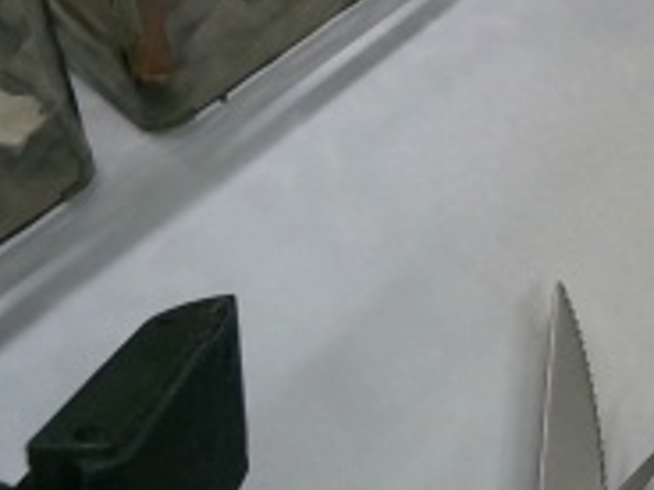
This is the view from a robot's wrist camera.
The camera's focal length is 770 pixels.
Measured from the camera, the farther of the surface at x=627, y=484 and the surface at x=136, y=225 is the surface at x=136, y=225.
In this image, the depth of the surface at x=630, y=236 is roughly 9 inches.
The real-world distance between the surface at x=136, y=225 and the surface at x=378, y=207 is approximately 3 inches.
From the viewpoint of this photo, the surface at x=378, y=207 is 9 inches away.
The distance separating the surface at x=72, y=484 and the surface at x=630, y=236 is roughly 8 inches.
